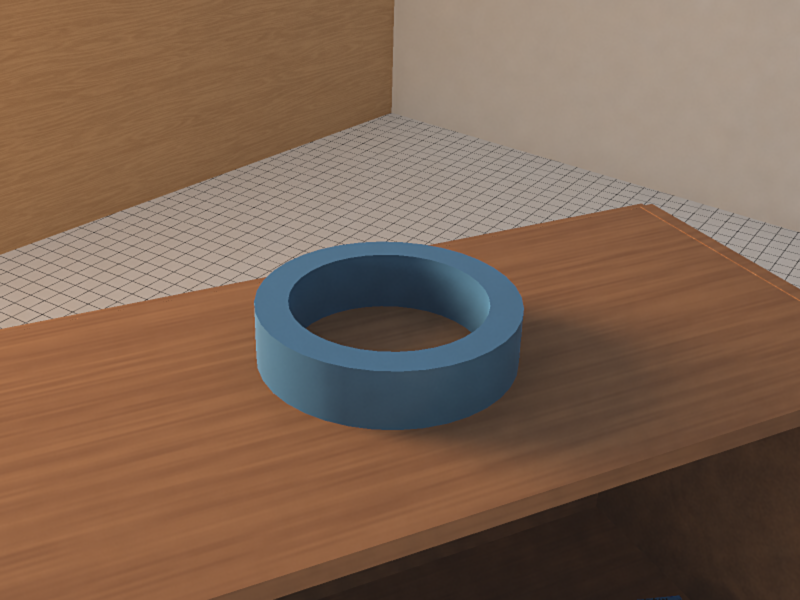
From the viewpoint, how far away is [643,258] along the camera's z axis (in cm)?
48.9

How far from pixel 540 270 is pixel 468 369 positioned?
0.125 m

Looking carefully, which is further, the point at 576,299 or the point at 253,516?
the point at 576,299

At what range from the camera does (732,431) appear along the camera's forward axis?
369 millimetres

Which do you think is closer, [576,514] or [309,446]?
[309,446]

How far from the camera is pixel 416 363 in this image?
14.07 inches

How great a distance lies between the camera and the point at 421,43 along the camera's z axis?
4171 millimetres

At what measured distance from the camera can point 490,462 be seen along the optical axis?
1.147ft

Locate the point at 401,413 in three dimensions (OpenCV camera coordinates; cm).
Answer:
(0.1, 3.9, 36.1)

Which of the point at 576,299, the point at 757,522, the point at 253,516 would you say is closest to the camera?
the point at 253,516

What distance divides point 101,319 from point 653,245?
255 mm

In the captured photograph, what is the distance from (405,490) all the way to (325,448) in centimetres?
3.4

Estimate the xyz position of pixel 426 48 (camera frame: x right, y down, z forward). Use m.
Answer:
(0.105, -0.994, 4.164)

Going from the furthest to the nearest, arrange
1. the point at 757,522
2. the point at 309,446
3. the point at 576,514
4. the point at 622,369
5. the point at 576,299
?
the point at 576,514 > the point at 757,522 > the point at 576,299 > the point at 622,369 > the point at 309,446

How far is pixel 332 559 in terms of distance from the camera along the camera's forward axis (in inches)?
12.09

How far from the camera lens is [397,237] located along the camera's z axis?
333.1 cm

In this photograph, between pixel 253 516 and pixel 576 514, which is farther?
pixel 576 514

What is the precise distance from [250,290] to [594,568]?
0.269 metres

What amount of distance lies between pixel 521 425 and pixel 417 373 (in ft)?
0.144

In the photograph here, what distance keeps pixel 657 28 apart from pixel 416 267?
130.70 inches

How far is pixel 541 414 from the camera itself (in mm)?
375

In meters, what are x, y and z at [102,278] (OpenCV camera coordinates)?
(-0.856, -0.062, 3.033)

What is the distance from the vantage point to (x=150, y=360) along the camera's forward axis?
0.399m
